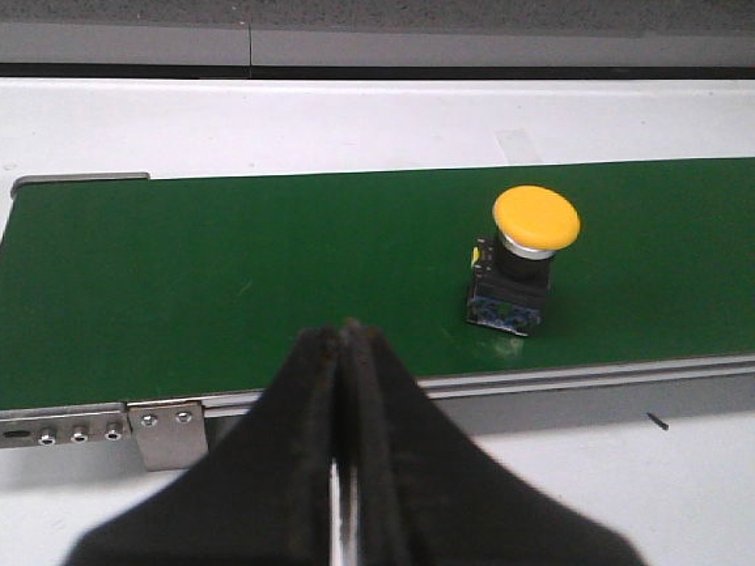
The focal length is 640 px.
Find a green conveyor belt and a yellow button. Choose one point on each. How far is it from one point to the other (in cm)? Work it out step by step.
Green conveyor belt: pixel (136, 290), depth ~ 33.6 cm
Yellow button: pixel (535, 216), depth ~ 30.6 cm
Gap in the image plane ~ 20.3 cm
Depth gap = 33.6 - 30.6 = 3.0 cm
Total distance = sqrt(gap in the image plane**2 + depth gap**2) = sqrt(20.3**2 + 3.0**2) = 20.5 cm
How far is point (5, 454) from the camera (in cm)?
34.3
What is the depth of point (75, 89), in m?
0.556
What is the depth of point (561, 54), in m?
0.609
